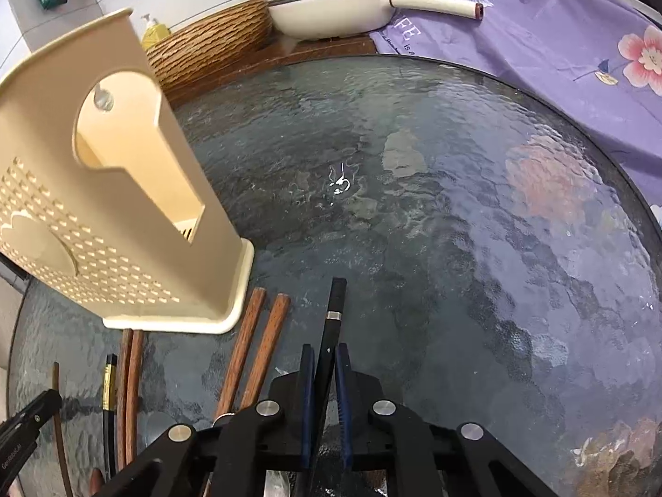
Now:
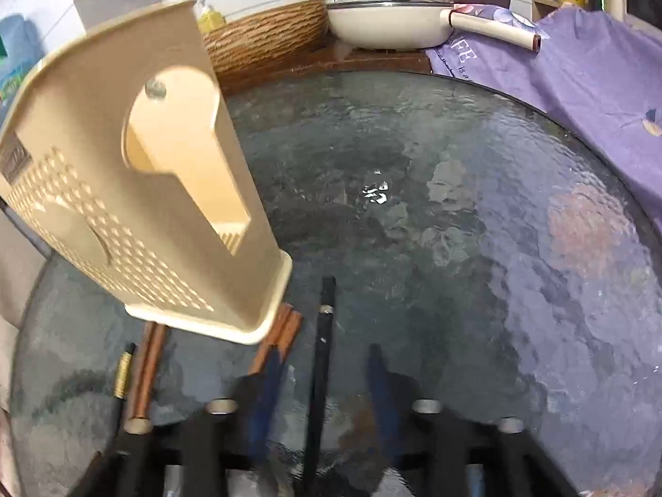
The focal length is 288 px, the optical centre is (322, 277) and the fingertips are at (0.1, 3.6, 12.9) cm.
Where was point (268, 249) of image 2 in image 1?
[226, 237]
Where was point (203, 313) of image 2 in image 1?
[172, 308]
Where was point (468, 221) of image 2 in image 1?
[423, 184]
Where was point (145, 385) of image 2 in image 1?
[130, 394]
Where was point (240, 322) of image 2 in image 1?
[210, 312]
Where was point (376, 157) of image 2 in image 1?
[327, 138]
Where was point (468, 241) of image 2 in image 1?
[425, 202]
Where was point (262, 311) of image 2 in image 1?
[230, 297]
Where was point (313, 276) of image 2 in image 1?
[276, 257]
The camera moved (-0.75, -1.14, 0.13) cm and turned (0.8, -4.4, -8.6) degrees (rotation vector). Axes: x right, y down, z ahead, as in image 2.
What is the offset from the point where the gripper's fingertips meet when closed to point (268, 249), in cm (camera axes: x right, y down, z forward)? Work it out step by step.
Match in image 1: (226, 237)
Lens distortion: too large to triangulate
Estimated depth ≈ 15.2 cm
Right of the camera = (x - centre x) * depth / focal length = (268 - 322) * 15.2 / 288 = -2.8 cm
Down from the camera = (y - centre y) * depth / focal length = (249 - 277) * 15.2 / 288 = -1.5 cm
From the fingertips = (right, down, depth) - fingertips = (-2.8, -1.5, 15.2) - (0.1, 3.6, 12.9) = (-2.9, -5.1, 2.3) cm
Between the fingers? no
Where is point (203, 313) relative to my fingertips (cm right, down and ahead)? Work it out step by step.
Match in image 1: (172, 308)
Lens distortion: noticeable, but triangulation still works here
Without the rotation = (172, 308) rotated by (-0.8, 4.4, 8.6) degrees = (196, 290)
Disparity in y = 290 - 313 = -23 px
Pixels from centre = 290 - 277 = 13 px
Depth = (focal length * move down - pixels from centre * move ahead) / disparity = (288 * (-1.14) - 13 * 0.13) / (-23) = (-328.32 - 1.69) / (-23) = -330.01 / (-23) = 14.3 cm
Right of the camera ≈ -6.3 cm
Down from the camera ≈ 1.9 cm
From the fingertips = (right, down, depth) - fingertips = (-6.3, 1.9, 14.3) - (0.1, 3.6, 12.9) = (-6.4, -1.7, 1.4) cm
Between the fingers? no
